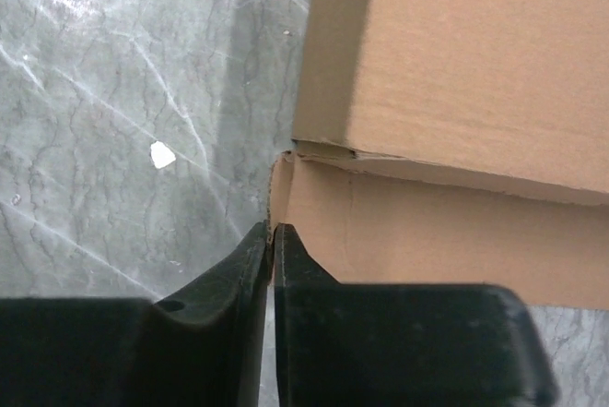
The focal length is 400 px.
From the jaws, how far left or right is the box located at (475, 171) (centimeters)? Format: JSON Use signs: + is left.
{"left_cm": -5.9}
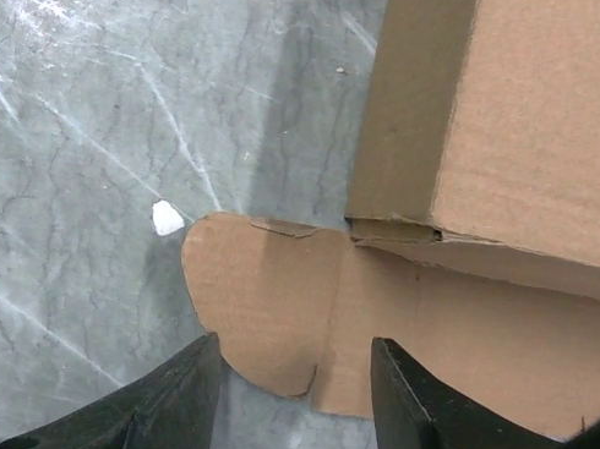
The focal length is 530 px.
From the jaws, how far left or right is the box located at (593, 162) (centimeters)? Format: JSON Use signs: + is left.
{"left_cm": -6.5}
